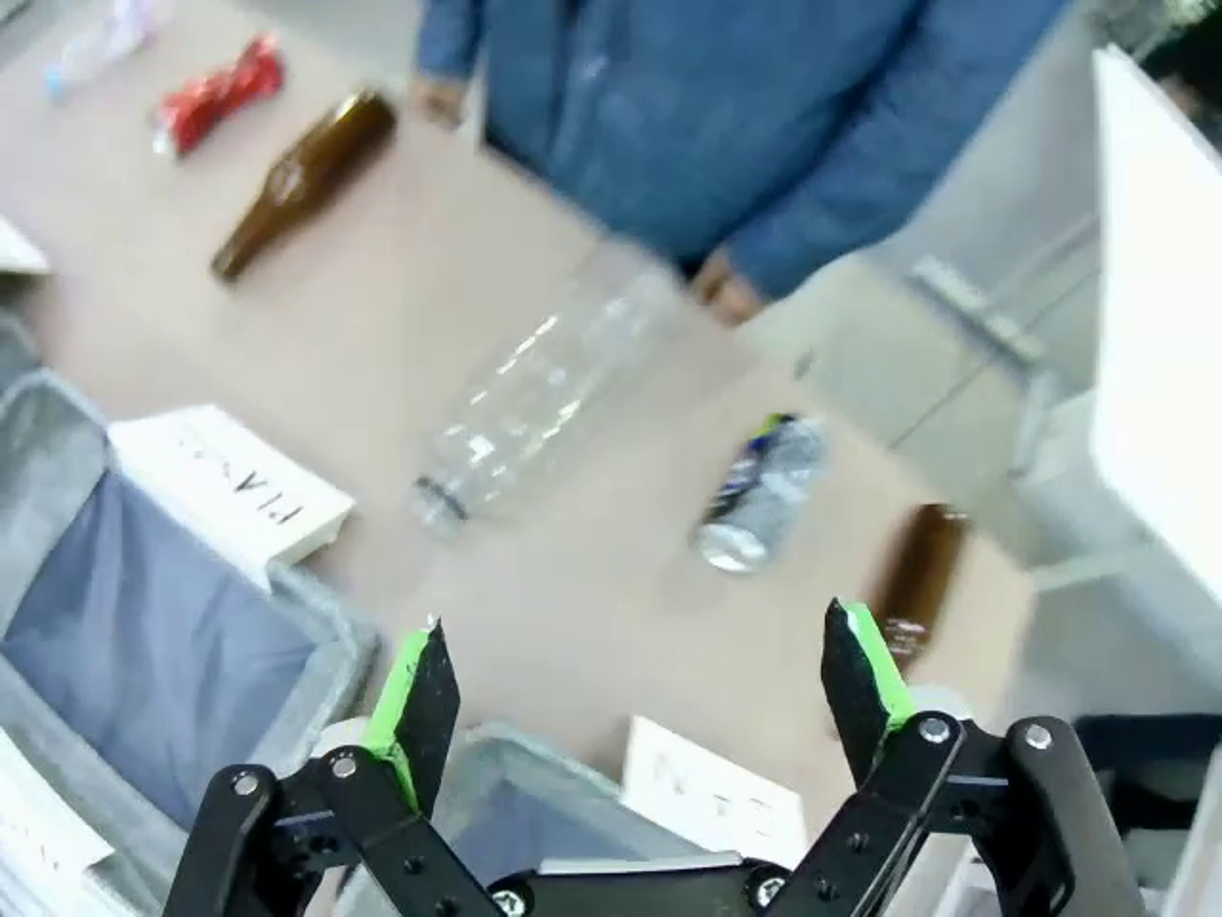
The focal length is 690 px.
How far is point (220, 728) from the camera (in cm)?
37.4
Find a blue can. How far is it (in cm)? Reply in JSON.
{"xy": [762, 493], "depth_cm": 45.9}
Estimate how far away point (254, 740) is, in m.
0.379
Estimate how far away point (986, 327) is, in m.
1.640
